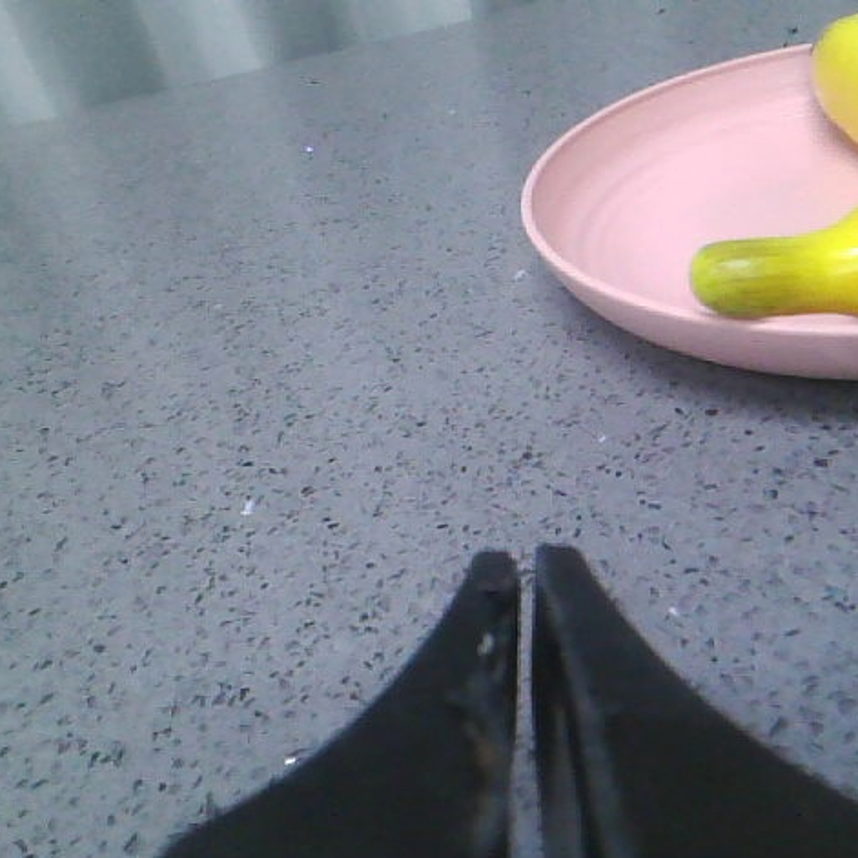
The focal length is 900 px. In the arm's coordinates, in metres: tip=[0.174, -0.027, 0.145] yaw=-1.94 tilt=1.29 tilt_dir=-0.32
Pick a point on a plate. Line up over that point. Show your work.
Plate: pixel (665, 201)
Going straight down, the gripper lands at: (547, 820)
Gap right in the picture: about 0.048 m
Gap up in the picture: about 0.218 m
Picture right, in the arm's axes = (cos(yaw), sin(yaw)) = (cos(-1.94), sin(-1.94)) = (-0.361, -0.933)
Picture up, in the arm's axes = (-sin(yaw), cos(yaw)) = (0.933, -0.361)
Move = gap right * picture right + gap up * picture up = 0.048 * (-0.361, -0.933) + 0.218 * (0.933, -0.361) = (0.186, -0.123) m
Target = tip + move = (0.174, -0.027) + (0.186, -0.123) = (0.360, -0.150) m
Length of the move = sqrt(0.186^2 + (-0.123)^2) = 0.223 m
Lined up before moving (within 0.02 m)? 0.223 >= 0.02, so no
